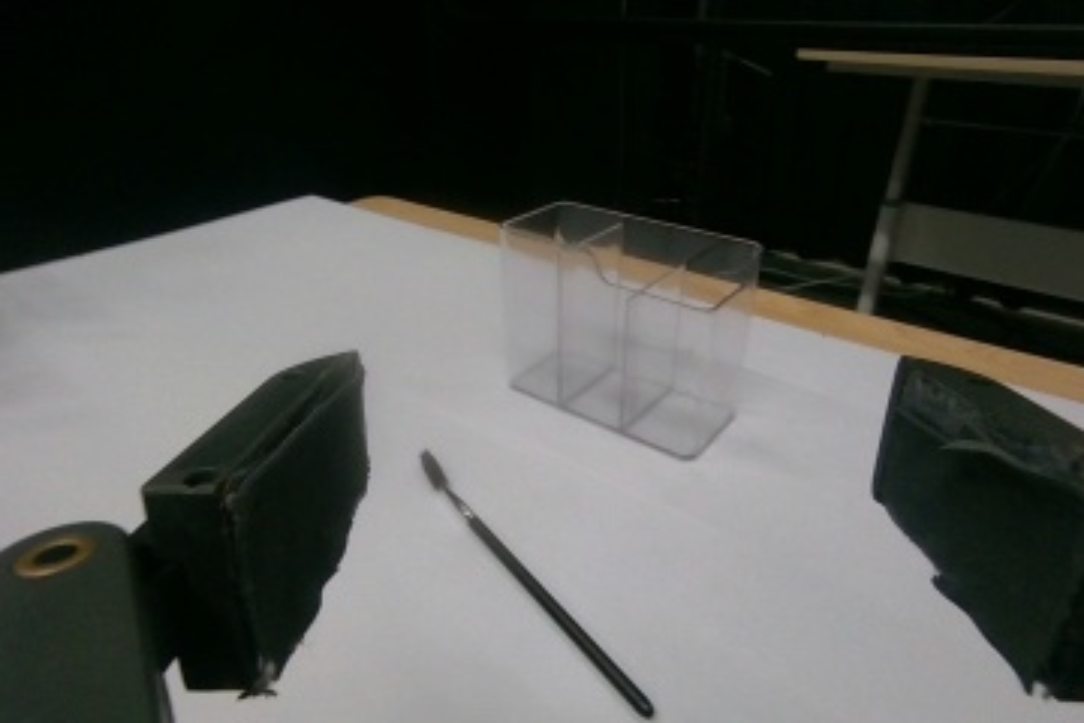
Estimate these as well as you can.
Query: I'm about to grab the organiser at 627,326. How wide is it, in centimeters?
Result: 13.4
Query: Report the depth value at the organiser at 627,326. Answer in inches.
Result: 12.7
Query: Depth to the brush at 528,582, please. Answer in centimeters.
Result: 26.5
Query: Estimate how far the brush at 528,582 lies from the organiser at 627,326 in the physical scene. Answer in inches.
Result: 5.1
